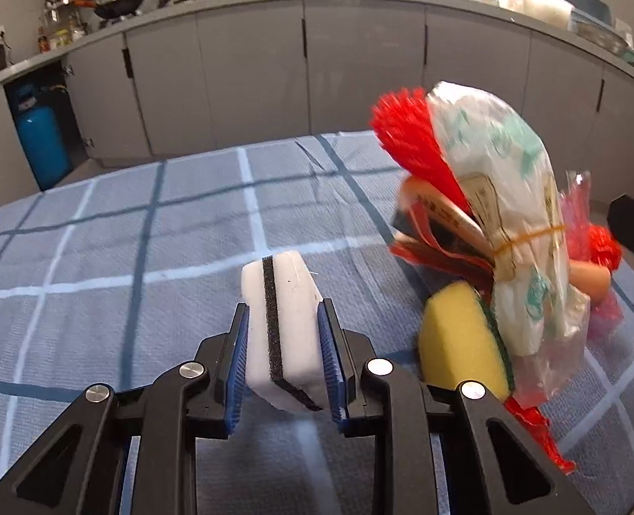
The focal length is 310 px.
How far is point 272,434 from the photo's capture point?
14.4 centimetres

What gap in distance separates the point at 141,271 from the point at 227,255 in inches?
2.92

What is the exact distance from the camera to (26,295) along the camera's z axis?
0.195 m

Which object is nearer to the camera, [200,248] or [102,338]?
[102,338]

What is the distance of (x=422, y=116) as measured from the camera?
15.0cm

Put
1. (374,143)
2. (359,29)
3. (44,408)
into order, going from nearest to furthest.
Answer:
(44,408)
(374,143)
(359,29)

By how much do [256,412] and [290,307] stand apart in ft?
0.264

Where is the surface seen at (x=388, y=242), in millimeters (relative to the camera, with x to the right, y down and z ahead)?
(59, -12, 255)

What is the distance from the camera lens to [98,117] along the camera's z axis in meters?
1.215

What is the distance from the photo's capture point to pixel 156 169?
35.3 cm

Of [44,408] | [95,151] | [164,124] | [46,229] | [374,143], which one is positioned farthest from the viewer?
[95,151]

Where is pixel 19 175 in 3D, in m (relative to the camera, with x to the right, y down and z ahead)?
(-1.357, -0.347, 0.915)

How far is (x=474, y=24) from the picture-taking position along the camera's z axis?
0.758 meters

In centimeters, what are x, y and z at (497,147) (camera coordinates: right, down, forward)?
(8.6, -4.8, 12.3)

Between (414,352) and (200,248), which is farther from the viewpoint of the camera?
(200,248)

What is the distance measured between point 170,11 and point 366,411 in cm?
138.2

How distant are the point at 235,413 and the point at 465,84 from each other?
1.215 meters

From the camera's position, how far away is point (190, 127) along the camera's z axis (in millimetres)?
1223

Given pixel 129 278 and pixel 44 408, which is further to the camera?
pixel 129 278

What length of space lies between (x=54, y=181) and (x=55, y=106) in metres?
0.433

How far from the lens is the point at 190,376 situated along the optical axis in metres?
0.072

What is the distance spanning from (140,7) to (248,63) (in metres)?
1.123

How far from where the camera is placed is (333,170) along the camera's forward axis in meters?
0.334
